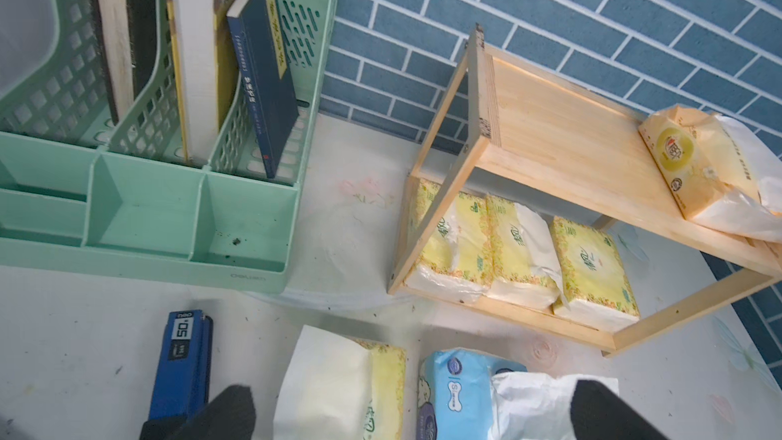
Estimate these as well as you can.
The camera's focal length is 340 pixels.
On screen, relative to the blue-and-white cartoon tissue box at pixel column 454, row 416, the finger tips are higher.
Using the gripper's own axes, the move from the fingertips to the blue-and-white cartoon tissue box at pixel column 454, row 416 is 37 mm right, 200 mm down and 116 mm forward.
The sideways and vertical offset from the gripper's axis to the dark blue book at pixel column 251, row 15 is 152 mm left and 87 mm up.
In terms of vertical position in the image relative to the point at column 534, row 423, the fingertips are further up.
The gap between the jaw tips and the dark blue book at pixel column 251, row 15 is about 343 mm.
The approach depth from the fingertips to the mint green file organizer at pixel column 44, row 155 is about 205 mm.
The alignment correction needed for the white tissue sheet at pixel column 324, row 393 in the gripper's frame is 71 mm left and 167 mm down.
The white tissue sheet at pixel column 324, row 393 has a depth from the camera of 272 mm.
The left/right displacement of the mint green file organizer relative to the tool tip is 308 mm left.
